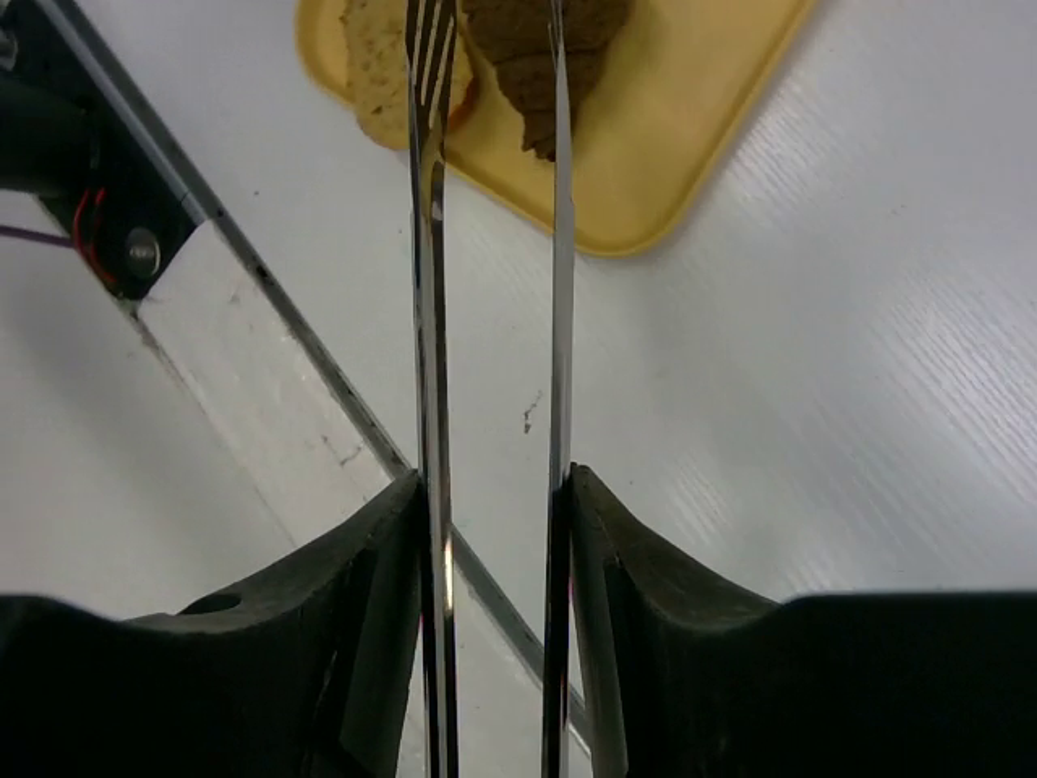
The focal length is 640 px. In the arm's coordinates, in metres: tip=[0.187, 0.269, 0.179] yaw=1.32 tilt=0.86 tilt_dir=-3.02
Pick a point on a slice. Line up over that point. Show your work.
Slice: at (381, 67)
Going straight down, the gripper lands at: (641, 407)
Gap right in the image ~ -0.112 m
Gap up in the image ~ 0.155 m
Image right, in the arm's axes = (cos(yaw), sin(yaw)) = (cos(1.32), sin(1.32)) = (0.248, 0.969)
Image up, in the arm's axes = (-sin(yaw), cos(yaw)) = (-0.969, 0.248)
Move = gap right * image right + gap up * image up = -0.112 * (0.248, 0.969) + 0.155 * (-0.969, 0.248) = (-0.178, -0.070) m
Goal = tip + move = (0.187, 0.269) + (-0.178, -0.070) = (0.009, 0.199) m
Length of the move = sqrt((-0.178)**2 + (-0.070)**2) = 0.191 m
Already lined up (within 0.02 m)? 0.191 >= 0.02, so no
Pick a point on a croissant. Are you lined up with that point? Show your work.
Croissant: at (527, 49)
Going straight down, the gripper lands at: (641, 407)
Gap right in the image ~ -0.039 m
Gap up in the image ~ 0.149 m
Image right, in the arm's axes = (cos(yaw), sin(yaw)) = (cos(1.32), sin(1.32)) = (0.248, 0.969)
Image up, in the arm's axes = (-sin(yaw), cos(yaw)) = (-0.969, 0.248)
Move = gap right * image right + gap up * image up = -0.039 * (0.248, 0.969) + 0.149 * (-0.969, 0.248) = (-0.154, -0.001) m
Goal = tip + move = (0.187, 0.269) + (-0.154, -0.001) = (0.033, 0.268) m
Length of the move = sqrt((-0.154)**2 + (-0.001)**2) = 0.154 m
Lined up (within 0.02 m)? 0.154 >= 0.02, so no
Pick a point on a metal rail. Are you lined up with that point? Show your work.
Metal rail: at (294, 324)
Going straight down, the gripper lands at: (641, 407)
Gap right in the image ~ -0.199 m
Gap up in the image ~ 0.040 m
Image right, in the arm's axes = (cos(yaw), sin(yaw)) = (cos(1.32), sin(1.32)) = (0.248, 0.969)
Image up, in the arm's axes = (-sin(yaw), cos(yaw)) = (-0.969, 0.248)
Move = gap right * image right + gap up * image up = -0.199 * (0.248, 0.969) + 0.040 * (-0.969, 0.248) = (-0.088, -0.183) m
Goal = tip + move = (0.187, 0.269) + (-0.088, -0.183) = (0.099, 0.086) m
Length of the move = sqrt((-0.088)**2 + (-0.183)**2) = 0.203 m
Lined up (within 0.02 m)? 0.203 >= 0.02, so no
